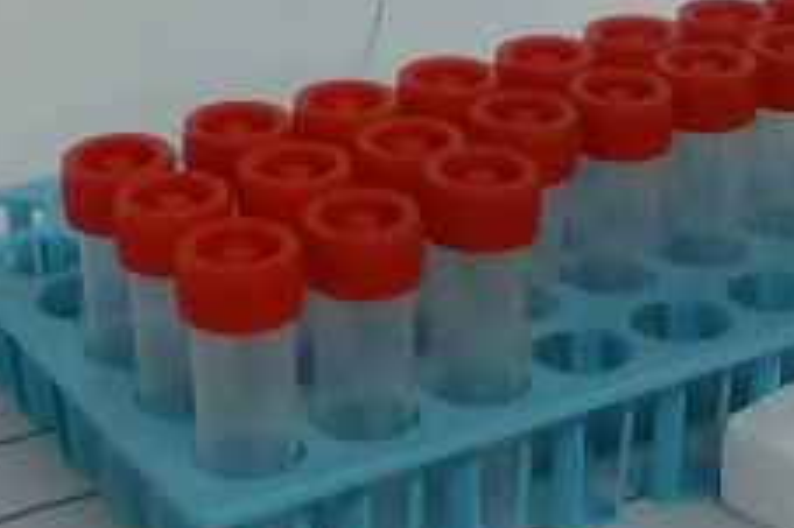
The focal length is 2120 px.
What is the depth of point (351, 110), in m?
0.58
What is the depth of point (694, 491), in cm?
60.2
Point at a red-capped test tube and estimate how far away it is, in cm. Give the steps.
Location: (103, 162)
Endpoints: (84, 322), (124, 134)
Apparent span = √((124 − 84)² + (322 − 134)²) = 192 px
Actual span ≈ 5.3 cm
Distance = focal length × actual span ÷ apparent span = 2120 × 5.3 ÷ 192 = 58.5 cm
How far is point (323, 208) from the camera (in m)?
0.51
